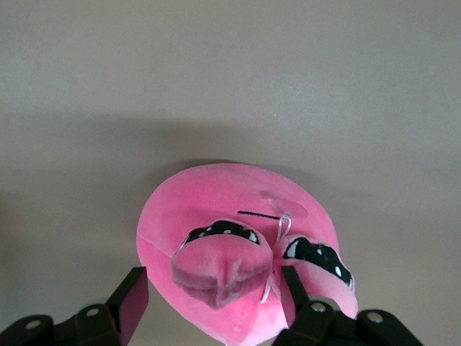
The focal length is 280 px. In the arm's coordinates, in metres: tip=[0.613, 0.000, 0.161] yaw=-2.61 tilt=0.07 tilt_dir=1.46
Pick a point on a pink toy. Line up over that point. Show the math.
Pink toy: at (221, 225)
Going straight down, the gripper lands at: (213, 275)
Gap right in the image ≈ 0.005 m
Gap up in the image ≈ 0.027 m
Image right, in the arm's axes = (cos(yaw), sin(yaw)) = (cos(-2.61), sin(-2.61)) = (-0.862, -0.507)
Image up, in the arm's axes = (-sin(yaw), cos(yaw)) = (0.507, -0.862)
Move = gap right × image right + gap up × image up = 0.005 × (-0.862, -0.507) + 0.027 × (0.507, -0.862) = (0.009, -0.026) m
New position = tip + move = (0.613, 0.000) + (0.009, -0.026) = (0.622, -0.026) m
Distance to move = √(0.009² + (-0.026)²) = 0.028 m
Lined up to begin with (within 0.02 m)? 0.028 ≥ 0.02, so no
